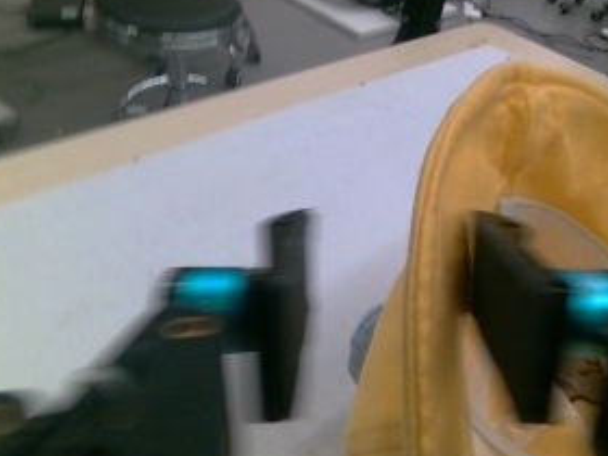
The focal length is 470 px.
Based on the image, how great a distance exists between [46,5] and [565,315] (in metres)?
2.313

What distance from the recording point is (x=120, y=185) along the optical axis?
0.974ft

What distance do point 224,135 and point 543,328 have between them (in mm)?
298

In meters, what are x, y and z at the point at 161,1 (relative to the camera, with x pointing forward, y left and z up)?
(1.089, 0.318, 0.512)

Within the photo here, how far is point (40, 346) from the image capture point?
0.715ft

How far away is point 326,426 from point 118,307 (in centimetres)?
11.4

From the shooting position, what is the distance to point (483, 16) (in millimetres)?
2555

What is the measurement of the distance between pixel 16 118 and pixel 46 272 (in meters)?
1.315

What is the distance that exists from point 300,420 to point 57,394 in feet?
0.331

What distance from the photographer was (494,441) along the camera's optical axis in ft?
0.583

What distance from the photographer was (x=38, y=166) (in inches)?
13.11

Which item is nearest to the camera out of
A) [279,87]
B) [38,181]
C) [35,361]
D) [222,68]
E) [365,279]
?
[35,361]

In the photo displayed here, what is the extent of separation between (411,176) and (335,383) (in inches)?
6.46

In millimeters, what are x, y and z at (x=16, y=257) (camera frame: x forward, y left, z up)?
(253, 146, -15)

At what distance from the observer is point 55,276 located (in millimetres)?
246

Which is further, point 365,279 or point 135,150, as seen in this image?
point 135,150

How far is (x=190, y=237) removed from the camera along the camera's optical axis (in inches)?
10.61

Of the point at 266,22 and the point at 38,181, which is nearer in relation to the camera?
the point at 38,181

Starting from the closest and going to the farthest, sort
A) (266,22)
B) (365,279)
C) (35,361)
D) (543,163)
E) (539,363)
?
(539,363) < (543,163) < (35,361) < (365,279) < (266,22)

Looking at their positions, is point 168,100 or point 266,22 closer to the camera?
point 168,100

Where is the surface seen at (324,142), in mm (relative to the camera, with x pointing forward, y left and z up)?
(344, -16, 63)

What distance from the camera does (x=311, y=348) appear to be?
8.80 inches

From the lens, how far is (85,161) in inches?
13.32
